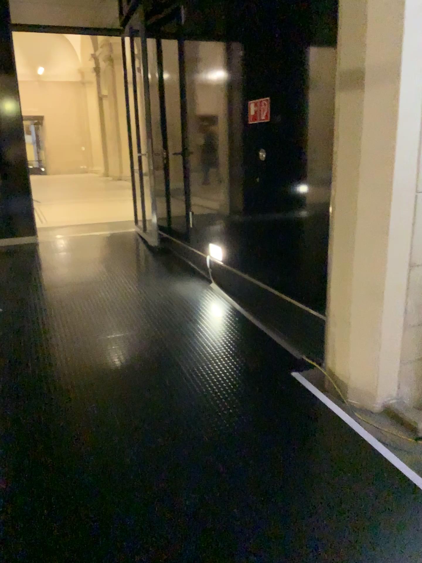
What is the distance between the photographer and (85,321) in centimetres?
364

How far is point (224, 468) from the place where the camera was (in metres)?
2.12

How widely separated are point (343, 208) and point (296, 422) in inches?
46.0

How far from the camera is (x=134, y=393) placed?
270 centimetres

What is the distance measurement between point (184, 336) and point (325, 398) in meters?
1.16

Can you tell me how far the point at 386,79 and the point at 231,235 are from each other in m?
2.08

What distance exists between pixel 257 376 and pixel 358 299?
2.53 ft

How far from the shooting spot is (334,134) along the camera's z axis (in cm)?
256

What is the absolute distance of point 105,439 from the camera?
7.56ft

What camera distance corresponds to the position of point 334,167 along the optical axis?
102 inches

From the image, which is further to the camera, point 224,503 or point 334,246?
point 334,246

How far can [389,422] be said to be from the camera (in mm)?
2615

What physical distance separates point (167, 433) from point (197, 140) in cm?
310

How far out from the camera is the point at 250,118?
11.3 ft

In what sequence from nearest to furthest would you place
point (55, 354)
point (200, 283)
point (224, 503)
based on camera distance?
point (224, 503)
point (55, 354)
point (200, 283)

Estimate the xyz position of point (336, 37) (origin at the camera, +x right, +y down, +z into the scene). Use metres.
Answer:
(0.65, -1.22, 2.41)

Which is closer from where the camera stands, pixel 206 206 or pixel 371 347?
pixel 371 347

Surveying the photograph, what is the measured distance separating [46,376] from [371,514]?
194cm

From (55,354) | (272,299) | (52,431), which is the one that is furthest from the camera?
(272,299)

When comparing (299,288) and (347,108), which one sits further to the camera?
(299,288)

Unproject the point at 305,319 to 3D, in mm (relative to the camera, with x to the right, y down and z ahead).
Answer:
(636, 290, 3131)

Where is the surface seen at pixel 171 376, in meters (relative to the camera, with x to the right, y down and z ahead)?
(-0.24, 0.62, 2.88)

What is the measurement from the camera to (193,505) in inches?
75.5
